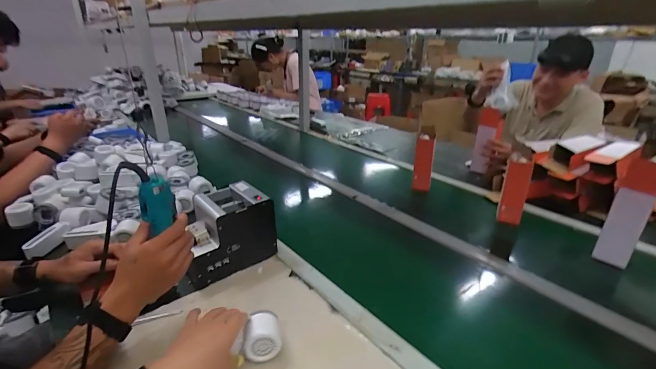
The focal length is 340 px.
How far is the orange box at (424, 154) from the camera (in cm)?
112.5
